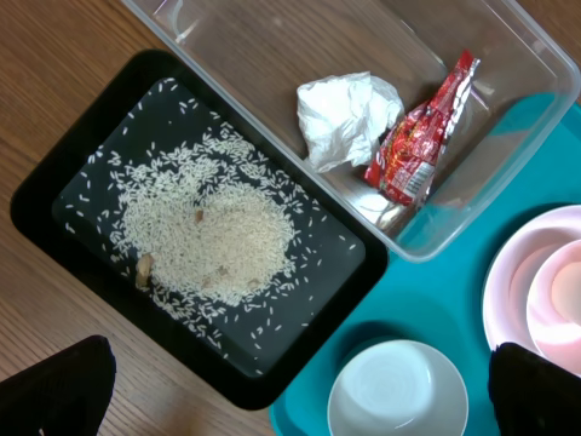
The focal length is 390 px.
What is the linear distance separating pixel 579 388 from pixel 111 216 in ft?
1.181

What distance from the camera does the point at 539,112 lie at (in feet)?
0.962

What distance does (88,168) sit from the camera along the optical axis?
1.165ft

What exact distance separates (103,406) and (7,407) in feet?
0.106

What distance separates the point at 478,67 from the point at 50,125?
383 millimetres

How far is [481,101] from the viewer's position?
1.193 feet

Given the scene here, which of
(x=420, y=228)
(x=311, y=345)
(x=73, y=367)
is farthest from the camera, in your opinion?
(x=311, y=345)

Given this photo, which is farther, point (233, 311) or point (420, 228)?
point (233, 311)

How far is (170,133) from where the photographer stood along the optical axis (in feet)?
1.169

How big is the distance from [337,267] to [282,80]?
17.9cm

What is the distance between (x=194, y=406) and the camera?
0.369m

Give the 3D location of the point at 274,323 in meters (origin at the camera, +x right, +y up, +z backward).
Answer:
(-0.015, -0.099, -0.366)

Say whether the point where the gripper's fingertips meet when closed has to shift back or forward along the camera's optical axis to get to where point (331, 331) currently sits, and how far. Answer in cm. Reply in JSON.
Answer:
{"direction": "forward", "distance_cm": 24.5}

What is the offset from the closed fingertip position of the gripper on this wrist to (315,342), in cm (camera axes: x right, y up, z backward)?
(2.0, -7.7, -25.6)

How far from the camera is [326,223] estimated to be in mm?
364

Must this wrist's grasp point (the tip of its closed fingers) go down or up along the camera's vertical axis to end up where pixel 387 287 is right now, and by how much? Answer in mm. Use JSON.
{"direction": "down", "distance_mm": 32}

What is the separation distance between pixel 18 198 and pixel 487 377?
0.447 meters

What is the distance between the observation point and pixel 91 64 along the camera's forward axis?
35.5 cm

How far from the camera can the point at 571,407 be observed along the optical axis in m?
0.066

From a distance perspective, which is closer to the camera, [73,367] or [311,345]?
[73,367]

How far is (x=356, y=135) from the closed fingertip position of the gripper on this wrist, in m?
0.257

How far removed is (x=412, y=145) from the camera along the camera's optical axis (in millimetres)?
336

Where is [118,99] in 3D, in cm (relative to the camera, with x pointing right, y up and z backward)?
(-14.3, 9.8, -33.2)

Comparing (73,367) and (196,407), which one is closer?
(73,367)

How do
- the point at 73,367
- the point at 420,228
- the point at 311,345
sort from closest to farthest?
1. the point at 73,367
2. the point at 420,228
3. the point at 311,345

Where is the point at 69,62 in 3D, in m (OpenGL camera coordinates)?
(-0.196, 0.138, -0.354)

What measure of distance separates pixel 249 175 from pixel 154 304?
0.147 meters
